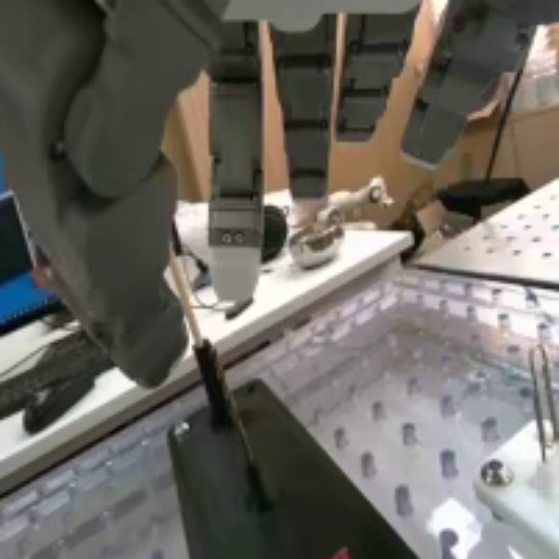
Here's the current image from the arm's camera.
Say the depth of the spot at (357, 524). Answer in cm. 13.9 cm
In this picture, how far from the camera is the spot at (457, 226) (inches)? 95.2 in
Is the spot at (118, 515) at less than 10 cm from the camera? no
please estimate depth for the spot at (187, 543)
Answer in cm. 16.0 cm
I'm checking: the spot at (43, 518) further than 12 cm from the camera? yes
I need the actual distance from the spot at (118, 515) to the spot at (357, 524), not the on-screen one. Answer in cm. 14.0 cm
